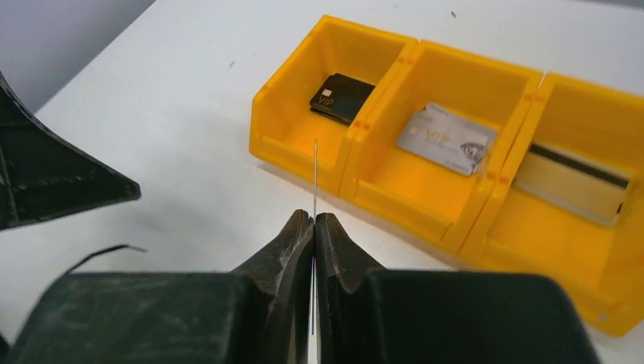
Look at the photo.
**Which is closer: the spot at pixel 379,30, the spot at pixel 105,331?**
the spot at pixel 105,331

**Of the spot at pixel 143,51 and the spot at pixel 77,198, is the latter farther from the camera? True or false?**
false

**Next, the distance between the spot at pixel 105,331 and the spot at pixel 77,198. Roughly is fine. Spell it out.**
twenty-five centimetres

**How far from the camera would you say the spot at pixel 407,110 is? Roughly is fine. Spell it out.**
thirty-six centimetres

**Is the spot at pixel 511,165 nearer than 10 centimetres to the camera or not? True or false?**
false

**Please determine how far apart the spot at pixel 511,165 and the spot at pixel 379,30 are. Roughly is fine. Spell it out.**
twenty centimetres

**Depth estimate for the spot at pixel 321,61, please. Roughly is fine. Spell it out.**
forty centimetres

**The spot at pixel 321,61 and the spot at pixel 143,51: distance? Roughly is fine. Spell it out.**
thirty-five centimetres

